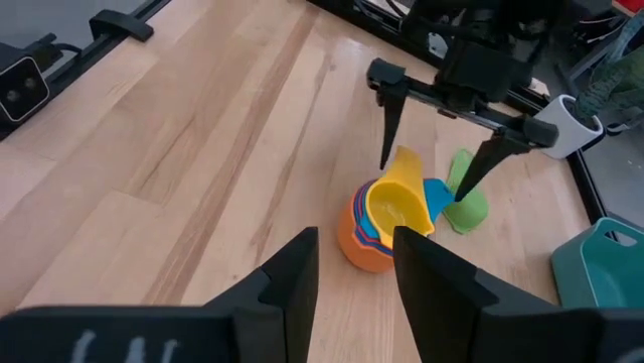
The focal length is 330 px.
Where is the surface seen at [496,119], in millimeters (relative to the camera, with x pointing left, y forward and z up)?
(-164, 305, 60)

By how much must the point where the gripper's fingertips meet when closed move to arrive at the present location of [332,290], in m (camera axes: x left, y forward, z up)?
(0.002, 0.186, -0.079)

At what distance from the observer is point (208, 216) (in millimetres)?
289

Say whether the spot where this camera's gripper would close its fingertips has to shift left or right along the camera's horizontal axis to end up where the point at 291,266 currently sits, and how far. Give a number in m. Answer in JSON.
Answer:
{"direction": "left", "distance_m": 0.018}

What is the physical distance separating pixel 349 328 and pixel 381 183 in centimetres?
13.0

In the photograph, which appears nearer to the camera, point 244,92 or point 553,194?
point 244,92

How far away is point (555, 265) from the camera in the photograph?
1.347 feet

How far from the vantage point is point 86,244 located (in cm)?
24.3

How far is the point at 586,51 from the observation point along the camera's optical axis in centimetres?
311.3

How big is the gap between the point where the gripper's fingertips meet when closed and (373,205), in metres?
0.191

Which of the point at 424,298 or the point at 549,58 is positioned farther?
the point at 549,58

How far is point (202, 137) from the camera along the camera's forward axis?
0.333 meters

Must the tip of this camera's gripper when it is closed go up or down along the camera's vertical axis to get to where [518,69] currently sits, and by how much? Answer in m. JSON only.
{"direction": "up", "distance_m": 0.103}

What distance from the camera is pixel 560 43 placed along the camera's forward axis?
11.144ft

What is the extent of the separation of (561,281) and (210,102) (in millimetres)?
469

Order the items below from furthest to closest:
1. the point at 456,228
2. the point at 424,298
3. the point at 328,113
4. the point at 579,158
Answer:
1. the point at 579,158
2. the point at 328,113
3. the point at 456,228
4. the point at 424,298

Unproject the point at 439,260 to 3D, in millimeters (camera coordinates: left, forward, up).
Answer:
(-28, 78, -18)

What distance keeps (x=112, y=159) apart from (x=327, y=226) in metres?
0.206

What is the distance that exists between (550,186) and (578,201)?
0.056 m

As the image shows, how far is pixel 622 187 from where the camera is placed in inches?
94.96

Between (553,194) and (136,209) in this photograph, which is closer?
(136,209)

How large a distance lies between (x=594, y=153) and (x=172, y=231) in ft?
10.630

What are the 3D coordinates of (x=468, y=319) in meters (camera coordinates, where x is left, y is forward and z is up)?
(-0.027, 0.060, -0.025)

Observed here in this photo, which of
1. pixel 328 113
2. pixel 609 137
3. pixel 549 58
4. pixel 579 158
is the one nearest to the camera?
pixel 328 113

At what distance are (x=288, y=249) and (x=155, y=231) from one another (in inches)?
8.78

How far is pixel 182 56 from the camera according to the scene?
38.5 centimetres

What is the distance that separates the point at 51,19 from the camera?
348 mm
